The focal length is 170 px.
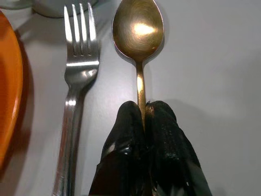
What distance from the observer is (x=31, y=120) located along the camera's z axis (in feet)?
0.38

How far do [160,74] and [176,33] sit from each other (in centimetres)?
4.3

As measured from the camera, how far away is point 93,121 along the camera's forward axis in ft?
0.37

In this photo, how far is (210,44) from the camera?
13.2cm

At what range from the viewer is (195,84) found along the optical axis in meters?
0.12

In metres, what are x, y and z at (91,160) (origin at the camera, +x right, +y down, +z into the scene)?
(-0.024, 0.040, 0.103)

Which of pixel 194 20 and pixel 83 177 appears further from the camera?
pixel 194 20

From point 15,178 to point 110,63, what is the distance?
0.10 m

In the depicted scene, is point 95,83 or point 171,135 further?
point 95,83

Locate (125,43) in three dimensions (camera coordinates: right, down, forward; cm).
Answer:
(-0.3, -3.7, 11.6)

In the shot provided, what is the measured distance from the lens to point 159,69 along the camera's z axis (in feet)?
0.41

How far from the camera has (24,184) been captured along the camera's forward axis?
102 mm

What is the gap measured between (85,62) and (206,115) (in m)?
0.09

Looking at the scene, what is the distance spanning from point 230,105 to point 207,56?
41 millimetres

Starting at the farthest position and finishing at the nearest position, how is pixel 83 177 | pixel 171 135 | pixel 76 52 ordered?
pixel 76 52
pixel 83 177
pixel 171 135

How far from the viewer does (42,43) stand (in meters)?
0.14

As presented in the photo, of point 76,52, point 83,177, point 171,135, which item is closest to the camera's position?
point 171,135

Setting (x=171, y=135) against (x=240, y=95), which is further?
(x=240, y=95)

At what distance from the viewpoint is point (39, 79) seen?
5.03 inches

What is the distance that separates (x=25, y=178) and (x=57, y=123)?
3.8 centimetres

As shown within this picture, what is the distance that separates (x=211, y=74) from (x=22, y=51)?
0.503ft

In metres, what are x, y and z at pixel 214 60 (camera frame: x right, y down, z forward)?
(0.064, -0.027, 0.126)

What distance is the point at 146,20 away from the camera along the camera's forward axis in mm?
122
